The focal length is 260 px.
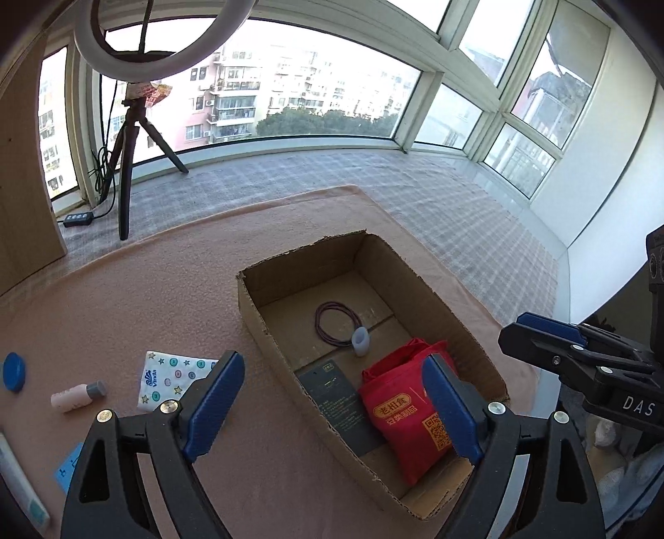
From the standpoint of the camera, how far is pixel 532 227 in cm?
84.2

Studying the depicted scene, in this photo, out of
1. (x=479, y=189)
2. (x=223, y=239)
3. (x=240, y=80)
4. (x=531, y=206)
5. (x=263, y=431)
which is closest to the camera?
(x=263, y=431)

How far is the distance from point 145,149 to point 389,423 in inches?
22.89

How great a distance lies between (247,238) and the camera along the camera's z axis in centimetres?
32.9

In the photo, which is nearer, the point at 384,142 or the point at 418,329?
the point at 418,329

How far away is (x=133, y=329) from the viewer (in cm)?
20.5

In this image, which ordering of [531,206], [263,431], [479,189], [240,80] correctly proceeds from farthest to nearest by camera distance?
[531,206] → [479,189] → [240,80] → [263,431]

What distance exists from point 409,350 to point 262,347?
0.140 meters

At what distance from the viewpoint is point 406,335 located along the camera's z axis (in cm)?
29.6

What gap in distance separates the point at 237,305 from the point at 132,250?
6.90 inches

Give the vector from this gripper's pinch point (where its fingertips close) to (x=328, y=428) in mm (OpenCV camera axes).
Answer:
(-3, 63, 23)

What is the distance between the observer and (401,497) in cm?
17.3

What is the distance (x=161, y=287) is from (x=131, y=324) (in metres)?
0.058

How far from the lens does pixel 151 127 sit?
0.254 metres

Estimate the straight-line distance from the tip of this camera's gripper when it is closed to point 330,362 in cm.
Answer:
12.5

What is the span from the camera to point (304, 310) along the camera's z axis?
0.912 ft

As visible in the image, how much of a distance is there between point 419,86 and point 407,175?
352 mm

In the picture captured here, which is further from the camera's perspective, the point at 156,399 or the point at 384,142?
the point at 384,142

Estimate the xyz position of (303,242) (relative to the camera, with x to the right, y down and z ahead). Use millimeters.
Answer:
(-42, -57, 354)

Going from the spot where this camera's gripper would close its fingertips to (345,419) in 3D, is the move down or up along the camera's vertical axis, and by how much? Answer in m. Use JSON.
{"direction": "down", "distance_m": 0.090}

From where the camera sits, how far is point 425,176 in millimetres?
694

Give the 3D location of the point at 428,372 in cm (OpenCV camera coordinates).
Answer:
(4.2, 3.9, 10.3)

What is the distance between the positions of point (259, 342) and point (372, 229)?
27.9cm

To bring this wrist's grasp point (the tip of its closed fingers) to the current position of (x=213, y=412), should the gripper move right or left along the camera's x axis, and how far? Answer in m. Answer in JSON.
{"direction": "left", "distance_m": 0.042}

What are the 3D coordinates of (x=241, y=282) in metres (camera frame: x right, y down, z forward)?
(-0.077, -0.001, 0.203)

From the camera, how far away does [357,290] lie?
316 mm
